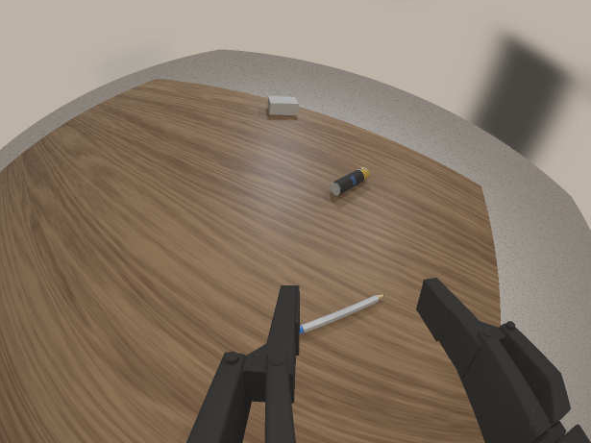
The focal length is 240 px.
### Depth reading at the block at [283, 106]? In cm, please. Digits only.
43

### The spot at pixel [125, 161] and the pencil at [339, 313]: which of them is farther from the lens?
spot at pixel [125, 161]

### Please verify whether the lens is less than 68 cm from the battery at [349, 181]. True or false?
true

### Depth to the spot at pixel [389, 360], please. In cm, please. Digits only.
17

